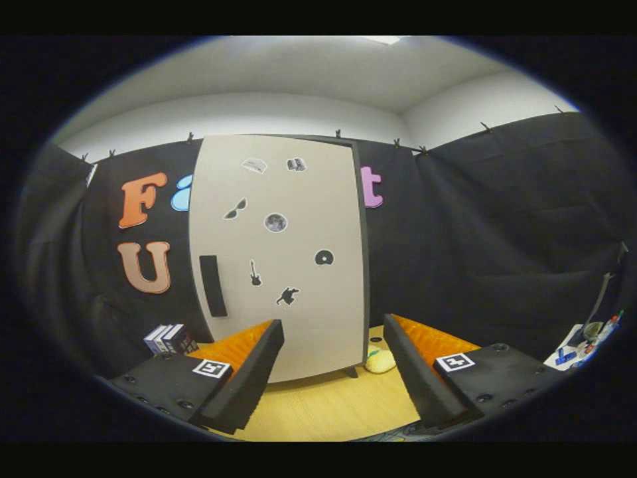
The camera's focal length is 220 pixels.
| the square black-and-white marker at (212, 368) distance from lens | 3 inches |
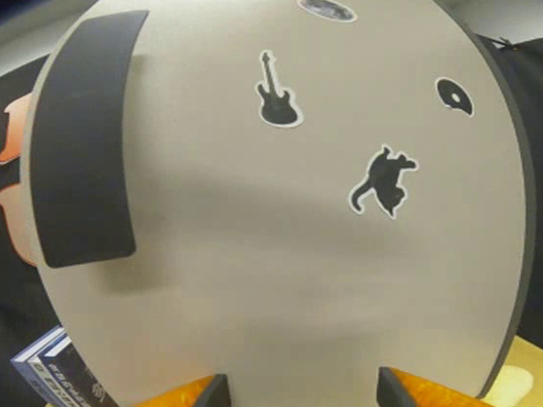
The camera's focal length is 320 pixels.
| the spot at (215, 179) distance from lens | 5 inches |
